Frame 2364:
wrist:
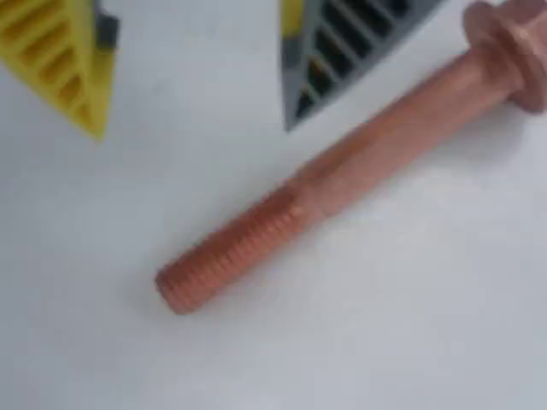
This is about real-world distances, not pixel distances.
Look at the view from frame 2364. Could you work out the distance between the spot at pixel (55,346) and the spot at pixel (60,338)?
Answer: 0.4 centimetres.
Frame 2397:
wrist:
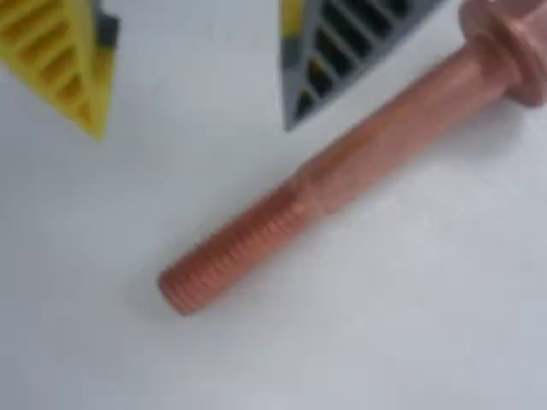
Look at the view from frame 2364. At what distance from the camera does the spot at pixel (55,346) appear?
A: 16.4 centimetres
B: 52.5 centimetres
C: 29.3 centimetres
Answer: A
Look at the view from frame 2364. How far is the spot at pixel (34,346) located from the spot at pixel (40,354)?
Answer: 0.4 centimetres.
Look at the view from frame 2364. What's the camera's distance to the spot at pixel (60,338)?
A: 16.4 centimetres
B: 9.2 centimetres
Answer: A
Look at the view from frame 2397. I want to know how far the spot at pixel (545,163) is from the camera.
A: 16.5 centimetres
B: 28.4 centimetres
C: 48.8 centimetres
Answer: A
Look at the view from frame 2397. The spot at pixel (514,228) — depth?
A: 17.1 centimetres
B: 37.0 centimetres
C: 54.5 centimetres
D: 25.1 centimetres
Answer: A
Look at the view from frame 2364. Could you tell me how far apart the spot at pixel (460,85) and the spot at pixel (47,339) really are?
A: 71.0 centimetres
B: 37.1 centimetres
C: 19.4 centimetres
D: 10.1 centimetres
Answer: C
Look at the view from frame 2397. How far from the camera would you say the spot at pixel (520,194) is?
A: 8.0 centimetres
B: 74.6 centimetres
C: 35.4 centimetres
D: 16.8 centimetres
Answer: D
